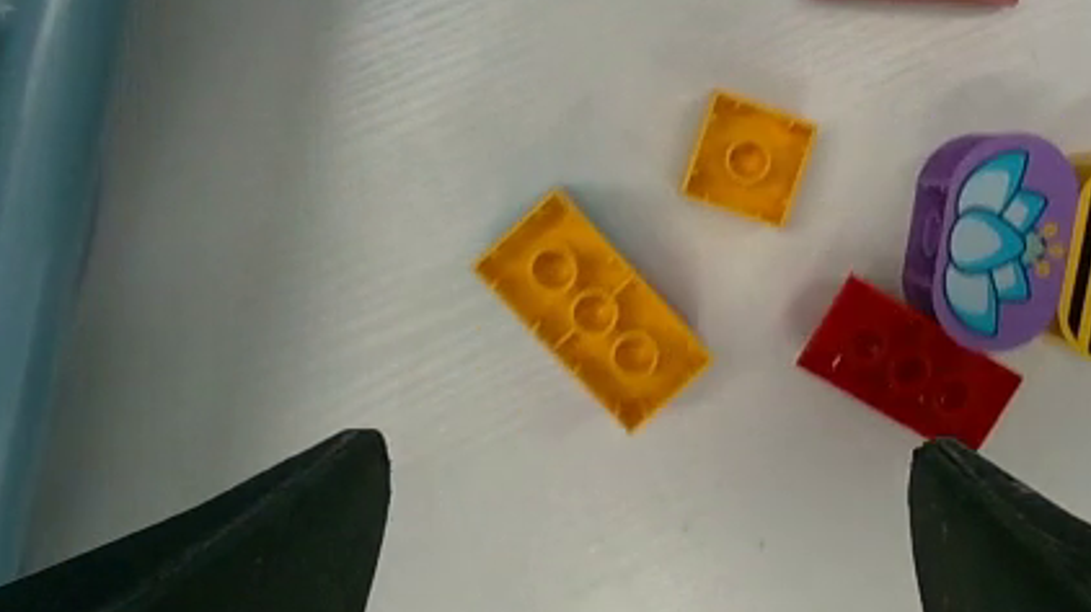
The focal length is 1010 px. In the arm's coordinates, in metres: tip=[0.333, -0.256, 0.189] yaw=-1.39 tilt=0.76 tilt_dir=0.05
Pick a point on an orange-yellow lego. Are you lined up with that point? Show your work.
Orange-yellow lego: pixel (564, 280)
Going straight down, the gripper lands at: (600, 343)
Error right in the image ≈ -0.009 m
Error up in the image ≈ 0.017 m
Image right, in the arm's axes = (cos(yaw), sin(yaw)) = (cos(-1.39), sin(-1.39)) = (0.180, -0.984)
Image up, in the arm's axes = (-sin(yaw), cos(yaw)) = (0.984, 0.180)
Move = error right · image right + error up · image up = -0.009 · (0.180, -0.984) + 0.017 · (0.984, 0.180) = (0.015, 0.012) m
Target = tip + move = (0.333, -0.256) + (0.015, 0.012) = (0.348, -0.244) m
Length of the move = √(0.015² + 0.012²) = 0.019 m
Lined up (within 0.02 m)? 0.019 < 0.02, so yes
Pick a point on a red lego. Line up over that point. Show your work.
Red lego: pixel (875, 344)
Going straight down, the gripper lands at: (600, 343)
Error right in the image ≈ 0.082 m
Error up in the image ≈ -0.004 m
Image right, in the arm's axes = (cos(yaw), sin(yaw)) = (cos(-1.39), sin(-1.39)) = (0.180, -0.984)
Image up, in the arm's axes = (-sin(yaw), cos(yaw)) = (0.984, 0.180)
Move = error right · image right + error up · image up = 0.082 · (0.180, -0.984) + (-0.004) · (0.984, 0.180) = (0.011, -0.081) m
Target = tip + move = (0.333, -0.256) + (0.011, -0.081) = (0.344, -0.337) m
Length of the move = √(0.011² + (-0.081)²) = 0.082 m
Lined up already (within 0.02 m)? 0.082 ≥ 0.02, so no
